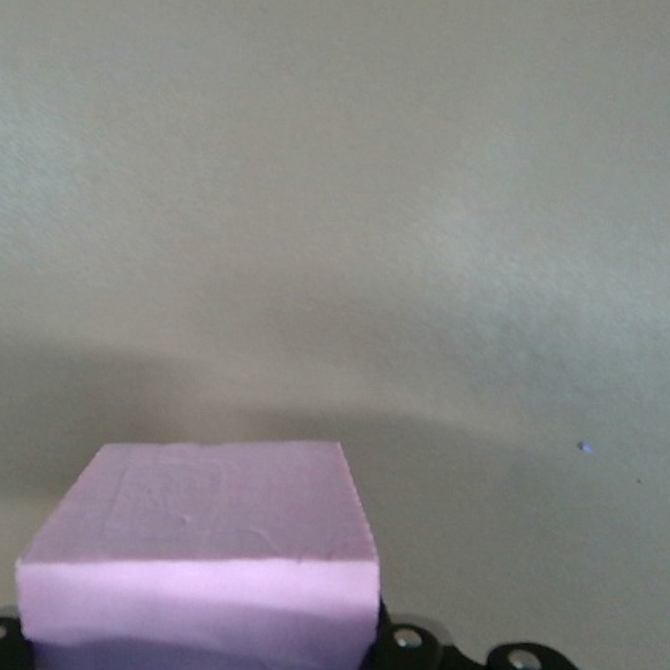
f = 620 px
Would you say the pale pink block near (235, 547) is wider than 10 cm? No
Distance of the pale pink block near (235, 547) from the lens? 0.111 m
